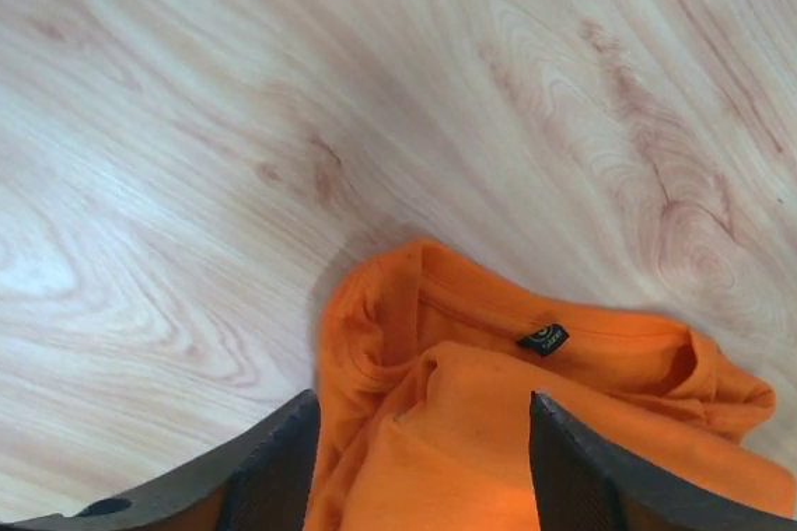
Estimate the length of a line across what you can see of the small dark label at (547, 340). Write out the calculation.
True span ≈ 1.7 cm
Endpoints: (531, 348), (566, 331)
Span in the image = √((566 − 531)² + (348 − 331)²) = 39 px
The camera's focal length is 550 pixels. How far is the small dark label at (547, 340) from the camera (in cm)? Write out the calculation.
Distance = focal length × true span ÷ span in the image = 550 × 1.7 ÷ 39 = 24.0 cm
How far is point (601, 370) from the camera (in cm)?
25.7
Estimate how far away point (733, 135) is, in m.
0.25
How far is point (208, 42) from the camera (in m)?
0.18
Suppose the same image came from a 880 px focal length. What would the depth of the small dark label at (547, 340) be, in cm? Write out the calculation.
Distance = focal length × true span ÷ span in the image = 880 × 1.7 ÷ 39 = 38.4 cm
